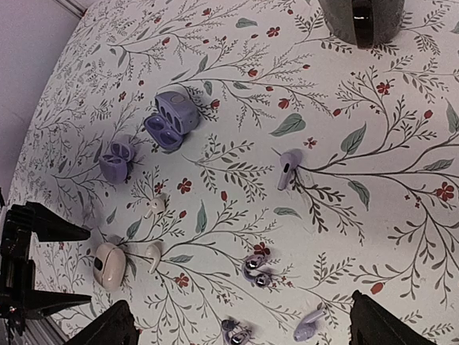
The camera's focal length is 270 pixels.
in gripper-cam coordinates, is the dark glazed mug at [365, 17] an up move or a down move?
Up
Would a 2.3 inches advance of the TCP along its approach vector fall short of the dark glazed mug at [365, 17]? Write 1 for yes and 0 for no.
1
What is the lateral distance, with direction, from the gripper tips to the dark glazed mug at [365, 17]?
Right 3.6 inches
